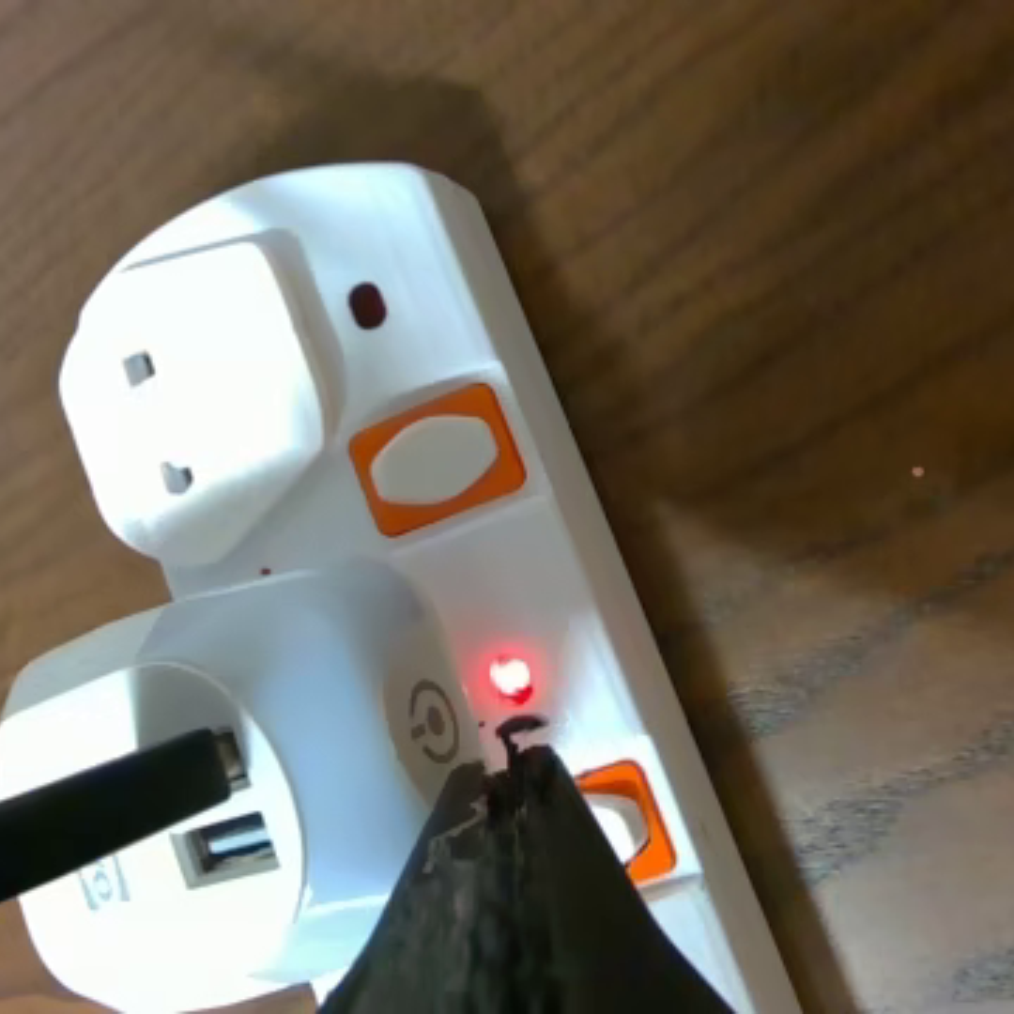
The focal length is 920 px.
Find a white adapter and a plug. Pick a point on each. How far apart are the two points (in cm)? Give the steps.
White adapter: pixel (330, 454), depth ≈ 12.8 cm
Plug: pixel (192, 361), depth ≈ 13.5 cm
Offset in the image plane ≈ 2.6 cm
Depth offset = 13.5 - 12.8 = 0.7 cm
Straight-line distance = sqrt(offset in the image plane^2 + depth offset^2) = sqrt(2.6^2 + 0.7^2) = 2.7 cm
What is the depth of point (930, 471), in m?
0.118
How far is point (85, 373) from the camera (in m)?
0.145
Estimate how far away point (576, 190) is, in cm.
13.6
